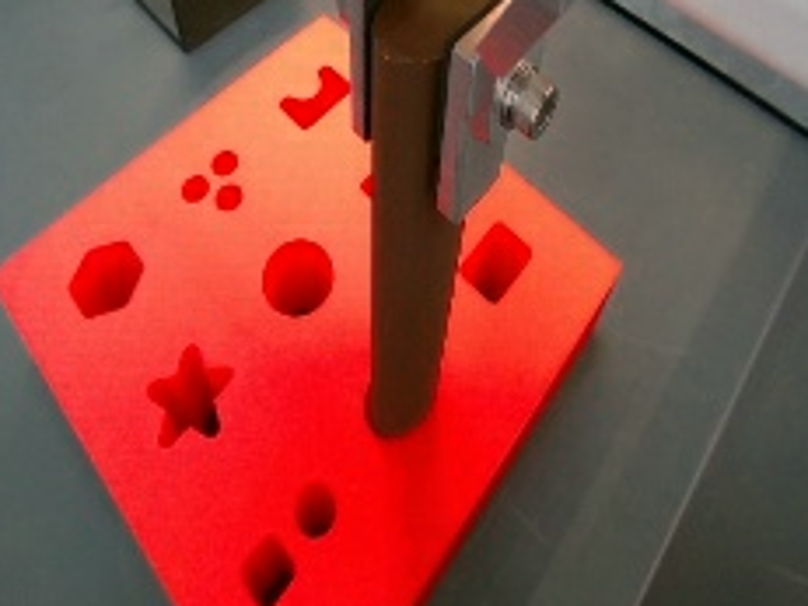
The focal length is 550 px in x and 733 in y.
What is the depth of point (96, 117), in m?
0.39
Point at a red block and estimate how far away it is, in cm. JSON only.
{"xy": [215, 366], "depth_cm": 24.8}
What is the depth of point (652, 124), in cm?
39.9
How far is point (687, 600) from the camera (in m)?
0.23
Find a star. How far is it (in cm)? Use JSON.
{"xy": [190, 397], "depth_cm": 26.0}
